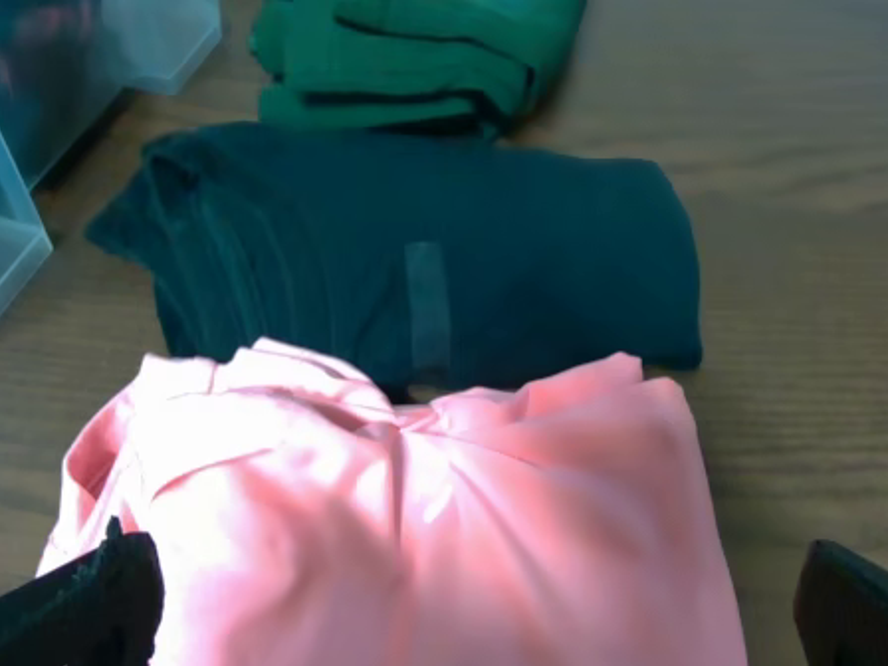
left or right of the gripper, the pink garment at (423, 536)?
left

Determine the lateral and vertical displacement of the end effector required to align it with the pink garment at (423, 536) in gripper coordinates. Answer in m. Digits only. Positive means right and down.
(-0.014, 0.036)

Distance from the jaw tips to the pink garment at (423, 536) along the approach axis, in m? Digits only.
0.055

